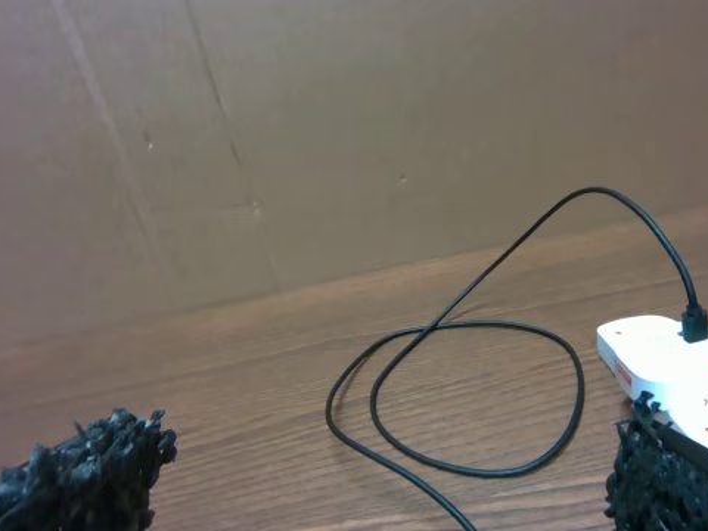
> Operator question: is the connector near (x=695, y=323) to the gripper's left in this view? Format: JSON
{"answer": false}
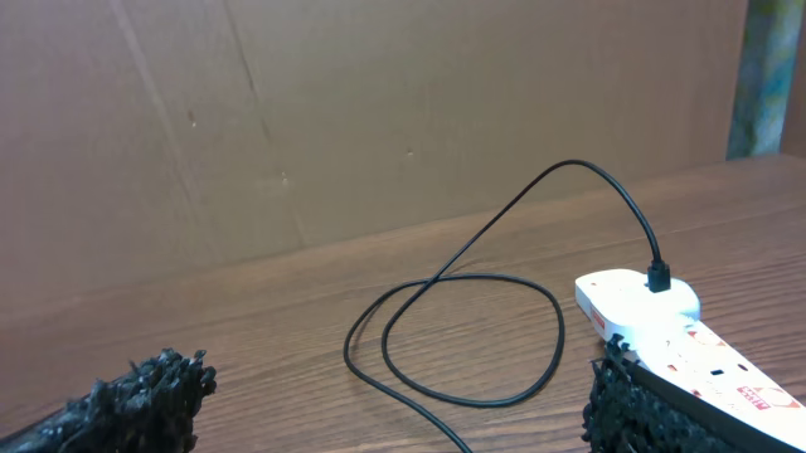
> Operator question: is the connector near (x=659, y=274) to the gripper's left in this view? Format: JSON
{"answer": false}
